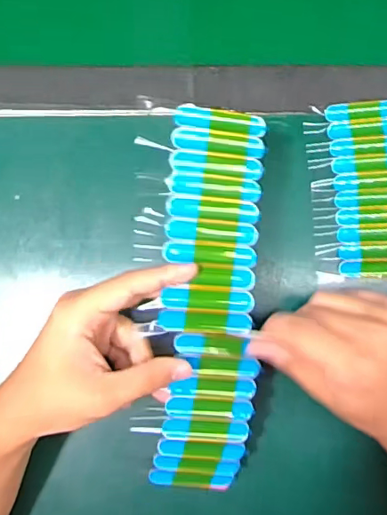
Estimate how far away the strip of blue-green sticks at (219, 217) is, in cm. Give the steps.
Edge pixels: (217, 109), (200, 331)
True size ~ 15.3 cm
Size in pixels = sqrt((217 - 200)**2 + (331 - 109)**2) = 223 px
Focal length ~ 510 px
Distance from the camera = focal length * true size / size in pixels = 510 * 15.3 / 223 = 35.0 cm
